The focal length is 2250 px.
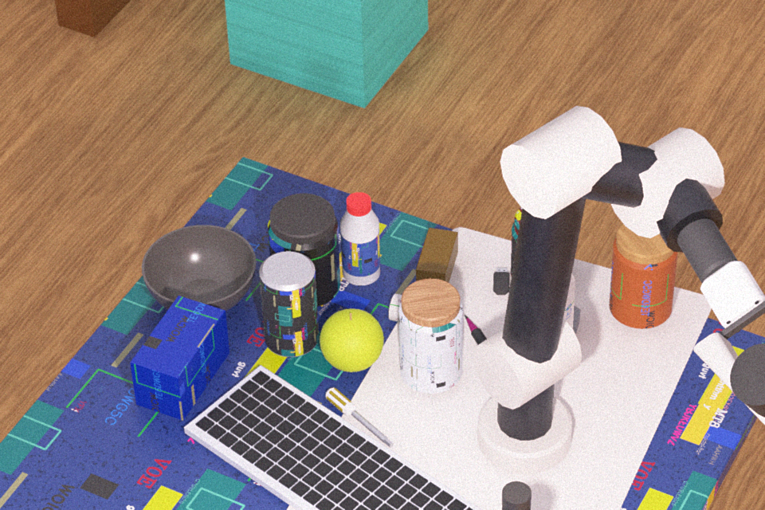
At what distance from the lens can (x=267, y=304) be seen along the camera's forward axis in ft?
8.787

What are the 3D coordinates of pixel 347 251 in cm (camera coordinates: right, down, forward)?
(-4.4, -0.4, 278.4)

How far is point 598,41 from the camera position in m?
4.350

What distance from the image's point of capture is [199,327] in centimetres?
266.6

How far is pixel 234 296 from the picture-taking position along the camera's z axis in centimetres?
273.3

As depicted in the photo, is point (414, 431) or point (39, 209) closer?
point (414, 431)

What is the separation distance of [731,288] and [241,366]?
28.29 inches

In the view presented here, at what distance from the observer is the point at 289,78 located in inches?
167.86

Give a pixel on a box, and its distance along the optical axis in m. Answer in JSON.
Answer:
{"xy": [180, 358], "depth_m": 2.631}

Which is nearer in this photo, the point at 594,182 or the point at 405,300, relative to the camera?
the point at 594,182

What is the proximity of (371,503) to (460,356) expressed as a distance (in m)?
0.225

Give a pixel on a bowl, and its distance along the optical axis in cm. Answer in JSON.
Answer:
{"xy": [199, 266], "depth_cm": 283.2}

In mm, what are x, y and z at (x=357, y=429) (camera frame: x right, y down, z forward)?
(-29, 203, 2626)

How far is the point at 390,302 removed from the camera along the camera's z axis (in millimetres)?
2749

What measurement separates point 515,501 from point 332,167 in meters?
1.899

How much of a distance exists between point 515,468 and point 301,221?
0.402 meters

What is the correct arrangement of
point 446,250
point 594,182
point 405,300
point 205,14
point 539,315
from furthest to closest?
point 205,14, point 446,250, point 405,300, point 539,315, point 594,182

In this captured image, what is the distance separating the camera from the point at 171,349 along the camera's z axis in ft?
8.665

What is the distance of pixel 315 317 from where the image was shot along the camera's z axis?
8.894 feet
